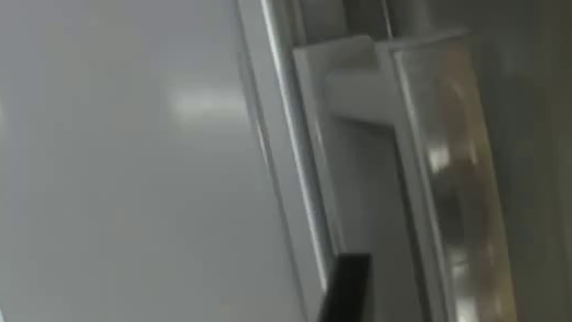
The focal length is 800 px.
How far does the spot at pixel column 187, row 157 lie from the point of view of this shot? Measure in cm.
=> 25.9 cm
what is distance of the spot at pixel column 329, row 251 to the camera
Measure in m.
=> 0.236 m
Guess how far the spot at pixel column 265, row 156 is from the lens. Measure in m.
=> 0.235 m
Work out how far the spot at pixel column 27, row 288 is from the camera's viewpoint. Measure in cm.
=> 36.0 cm
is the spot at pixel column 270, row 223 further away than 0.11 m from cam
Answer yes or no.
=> yes
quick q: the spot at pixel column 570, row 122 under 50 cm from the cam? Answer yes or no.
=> yes
